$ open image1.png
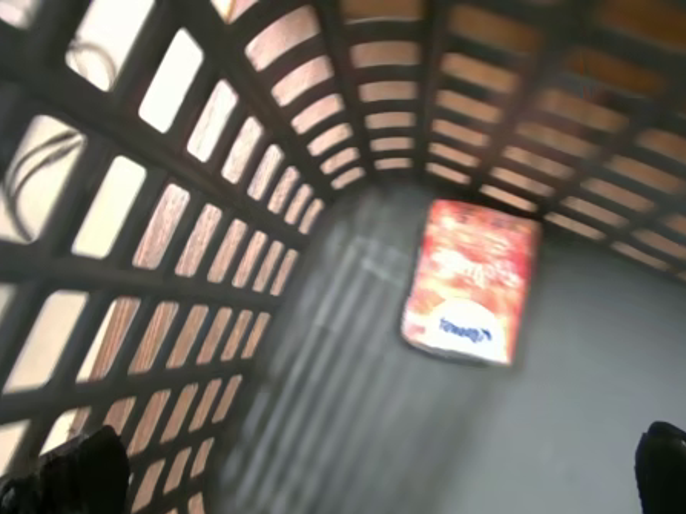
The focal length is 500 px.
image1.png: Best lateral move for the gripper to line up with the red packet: right.
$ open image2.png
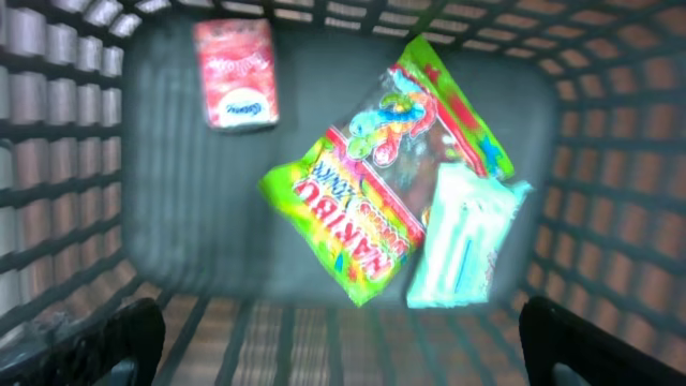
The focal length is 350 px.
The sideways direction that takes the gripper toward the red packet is left.
